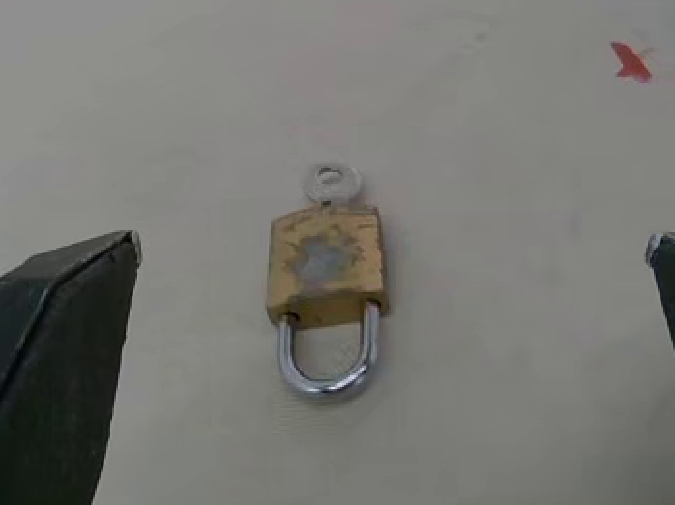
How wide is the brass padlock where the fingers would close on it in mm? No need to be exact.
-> 23 mm
